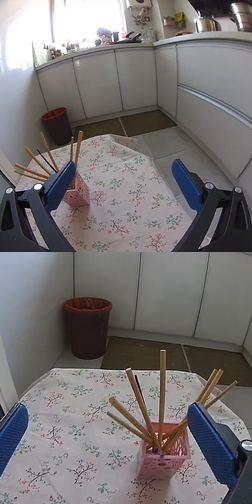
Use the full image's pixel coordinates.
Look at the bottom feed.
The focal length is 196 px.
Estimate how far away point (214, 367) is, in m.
1.077
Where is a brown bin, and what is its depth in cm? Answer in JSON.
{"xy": [87, 327], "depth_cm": 99.4}
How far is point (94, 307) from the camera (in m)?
1.140
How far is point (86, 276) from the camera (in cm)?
112.5
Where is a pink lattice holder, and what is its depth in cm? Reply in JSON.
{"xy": [164, 459], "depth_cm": 25.2}
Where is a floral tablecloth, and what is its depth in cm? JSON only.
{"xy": [77, 460], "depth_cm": 33.7}
